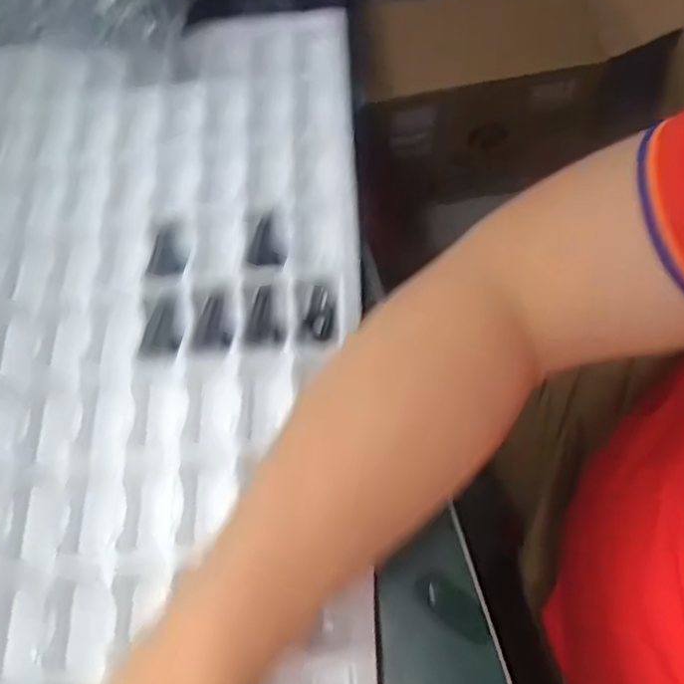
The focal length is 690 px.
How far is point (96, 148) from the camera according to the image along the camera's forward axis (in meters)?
0.45

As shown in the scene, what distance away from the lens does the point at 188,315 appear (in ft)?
1.33

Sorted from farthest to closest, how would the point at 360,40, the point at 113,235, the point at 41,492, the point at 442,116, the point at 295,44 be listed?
the point at 442,116
the point at 360,40
the point at 295,44
the point at 113,235
the point at 41,492

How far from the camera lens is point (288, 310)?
0.40 m

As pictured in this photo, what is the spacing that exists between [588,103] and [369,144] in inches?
14.32

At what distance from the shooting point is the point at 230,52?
0.48m

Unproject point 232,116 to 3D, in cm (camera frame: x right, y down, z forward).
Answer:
(-7.3, -15.2, 45.7)

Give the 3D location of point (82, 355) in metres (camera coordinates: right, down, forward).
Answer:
(-0.149, 0.007, 0.411)

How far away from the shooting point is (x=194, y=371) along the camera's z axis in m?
0.40

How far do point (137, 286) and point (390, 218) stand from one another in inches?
37.79

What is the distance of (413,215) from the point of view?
1.32 meters

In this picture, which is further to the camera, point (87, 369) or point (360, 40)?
point (360, 40)

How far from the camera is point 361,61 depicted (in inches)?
38.82

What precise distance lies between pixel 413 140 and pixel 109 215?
79.1 cm

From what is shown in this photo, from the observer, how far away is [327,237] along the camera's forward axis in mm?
409

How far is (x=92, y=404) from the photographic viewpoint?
40.0 centimetres

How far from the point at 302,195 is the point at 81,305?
147 mm

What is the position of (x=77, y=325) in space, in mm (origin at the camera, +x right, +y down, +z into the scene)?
(-155, -11, 417)

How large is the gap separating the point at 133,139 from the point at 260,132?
0.08 meters

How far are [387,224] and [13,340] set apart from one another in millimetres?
990

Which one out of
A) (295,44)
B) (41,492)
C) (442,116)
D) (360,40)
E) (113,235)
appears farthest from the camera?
(442,116)

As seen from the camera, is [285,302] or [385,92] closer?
[285,302]

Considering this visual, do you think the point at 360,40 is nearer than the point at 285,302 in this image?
No
